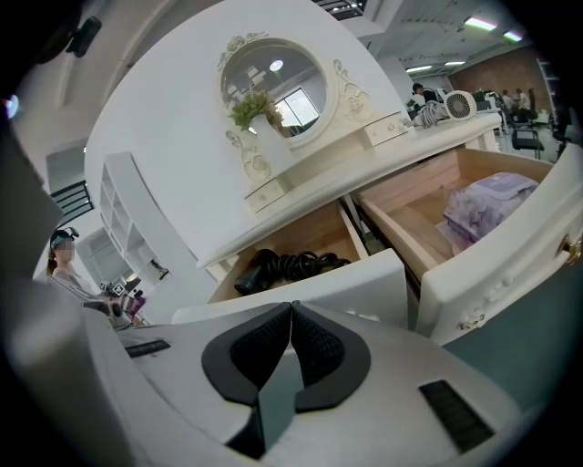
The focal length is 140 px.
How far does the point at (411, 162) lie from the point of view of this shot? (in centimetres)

17.6

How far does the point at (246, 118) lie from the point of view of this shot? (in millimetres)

413

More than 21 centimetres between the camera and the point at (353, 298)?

No.

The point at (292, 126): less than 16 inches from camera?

No.

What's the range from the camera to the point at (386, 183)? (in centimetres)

25.2

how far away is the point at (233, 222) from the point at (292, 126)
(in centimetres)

59.0

